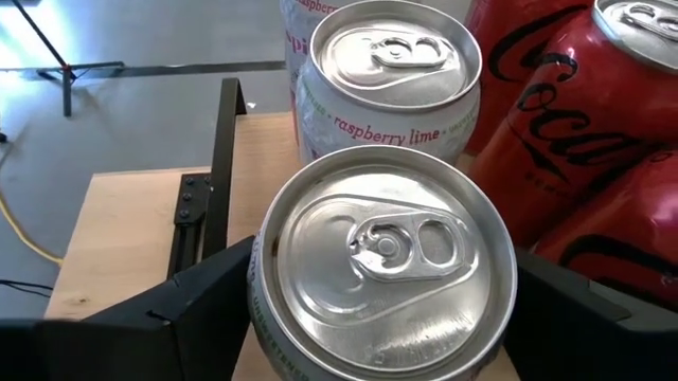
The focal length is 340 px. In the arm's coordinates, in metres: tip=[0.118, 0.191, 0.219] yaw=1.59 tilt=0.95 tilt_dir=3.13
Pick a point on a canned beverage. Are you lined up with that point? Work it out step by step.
Canned beverage: pixel (387, 254)
Spot straight below the gripper: (372, 253)
Offset right in the image: about 0.000 m
Offset up in the image: about -0.014 m
Image right, in the arm's axes = (cos(yaw), sin(yaw)) = (cos(1.59), sin(1.59)) = (-0.019, 1.000)
Image up, in the arm's axes = (-sin(yaw), cos(yaw)) = (-1.000, -0.019)
Move = offset right * image right + offset up * image up = 0.000 * (-0.019, 1.000) + (-0.014) * (-1.000, -0.019) = (0.014, 0.000) m
Target = tip + move = (0.118, 0.191) + (0.014, 0.000) = (0.132, 0.191) m
Length of the move = sqrt(0.014^2 + 0.000^2) = 0.014 m
Lined up (within 0.02 m)? 0.014 < 0.02, so yes
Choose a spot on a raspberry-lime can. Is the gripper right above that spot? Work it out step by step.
Raspberry-lime can: pixel (387, 64)
Spot straight below the gripper: (372, 253)
Offset right in the image: about 0.004 m
Offset up in the image: about 0.051 m
Image right, in the arm's axes = (cos(yaw), sin(yaw)) = (cos(1.59), sin(1.59)) = (-0.019, 1.000)
Image up, in the arm's axes = (-sin(yaw), cos(yaw)) = (-1.000, -0.019)
Move = offset right * image right + offset up * image up = 0.004 * (-0.019, 1.000) + 0.051 * (-1.000, -0.019) = (-0.051, 0.003) m
Target = tip + move = (0.118, 0.191) + (-0.051, 0.003) = (0.067, 0.194) m
Length of the move = sqrt((-0.051)^2 + 0.003^2) = 0.051 m
Lined up (within 0.02 m)? 0.051 >= 0.02, so no
